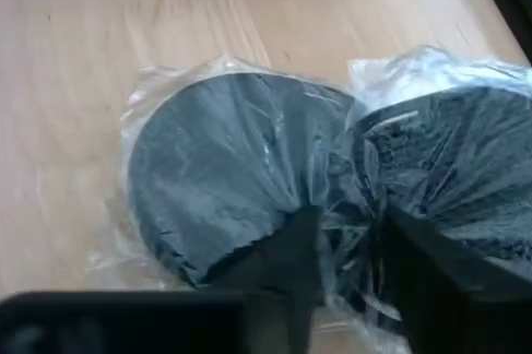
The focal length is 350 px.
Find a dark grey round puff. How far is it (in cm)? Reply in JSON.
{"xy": [233, 141], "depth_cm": 10.7}
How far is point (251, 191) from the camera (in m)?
0.104
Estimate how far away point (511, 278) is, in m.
0.063
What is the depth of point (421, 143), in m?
0.113
